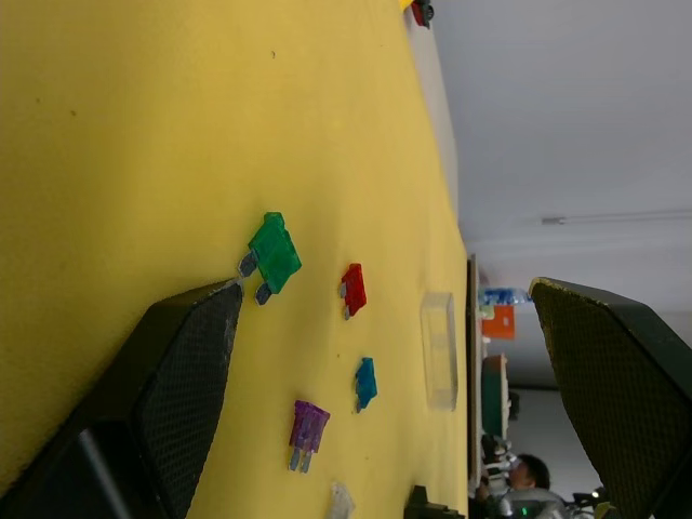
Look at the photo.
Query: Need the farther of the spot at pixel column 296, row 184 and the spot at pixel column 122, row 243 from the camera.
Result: spot at pixel column 296, row 184
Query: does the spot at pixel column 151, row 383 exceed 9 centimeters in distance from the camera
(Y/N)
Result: N.
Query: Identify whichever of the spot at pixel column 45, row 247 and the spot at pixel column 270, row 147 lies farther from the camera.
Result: spot at pixel column 270, row 147
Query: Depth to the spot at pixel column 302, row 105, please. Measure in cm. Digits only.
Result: 14.1
